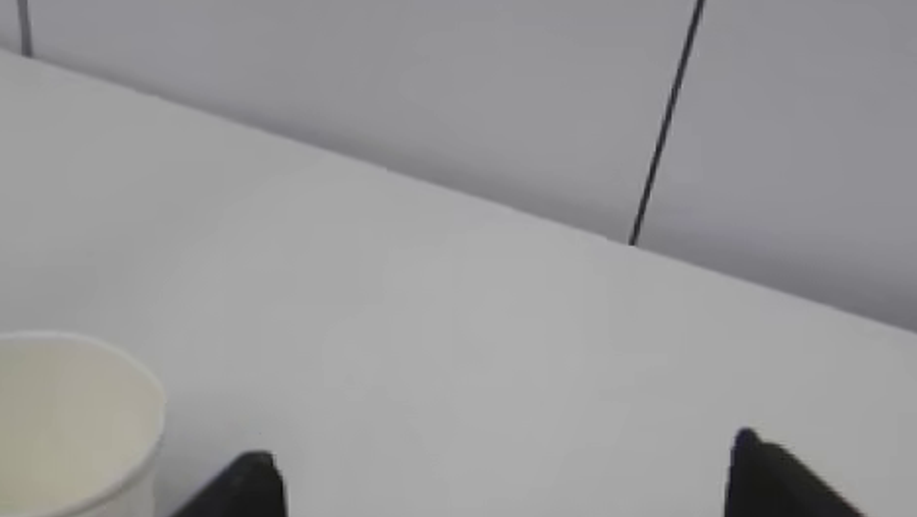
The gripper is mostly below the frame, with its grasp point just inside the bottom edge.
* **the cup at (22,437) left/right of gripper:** left
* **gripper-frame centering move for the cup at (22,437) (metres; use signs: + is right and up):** (-0.139, -0.079)
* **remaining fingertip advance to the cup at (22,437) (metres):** 0.145
